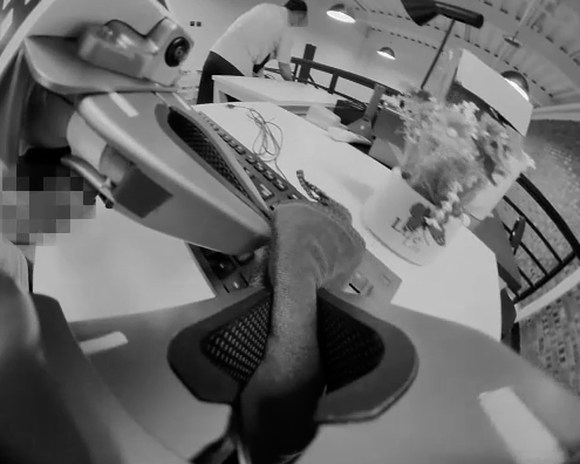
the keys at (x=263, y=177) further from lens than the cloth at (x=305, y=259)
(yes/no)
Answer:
Yes.
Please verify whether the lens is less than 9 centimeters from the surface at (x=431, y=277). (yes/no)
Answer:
No.
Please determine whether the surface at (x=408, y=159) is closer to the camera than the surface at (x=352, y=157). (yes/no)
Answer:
Yes.
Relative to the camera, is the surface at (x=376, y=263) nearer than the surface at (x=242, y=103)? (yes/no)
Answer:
Yes.
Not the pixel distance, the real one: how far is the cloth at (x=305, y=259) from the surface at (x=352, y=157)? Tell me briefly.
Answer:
Around 34 centimeters.
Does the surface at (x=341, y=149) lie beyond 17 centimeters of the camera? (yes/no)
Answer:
Yes.
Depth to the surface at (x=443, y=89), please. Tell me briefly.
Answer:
Maybe 39 centimeters.
